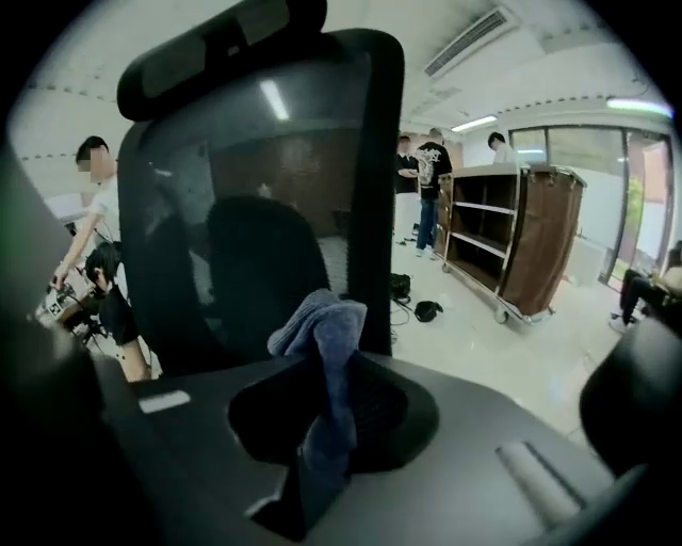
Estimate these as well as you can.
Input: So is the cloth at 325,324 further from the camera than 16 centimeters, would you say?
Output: no
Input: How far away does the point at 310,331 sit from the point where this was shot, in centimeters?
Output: It's 9.9 centimeters away.
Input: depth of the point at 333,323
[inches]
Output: I'd say 3.8 inches.
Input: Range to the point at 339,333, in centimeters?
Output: About 9.6 centimeters.
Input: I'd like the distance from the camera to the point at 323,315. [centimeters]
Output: I'd say 9.9 centimeters.
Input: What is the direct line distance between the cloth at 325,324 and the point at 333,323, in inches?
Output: Approximately 0.2 inches.
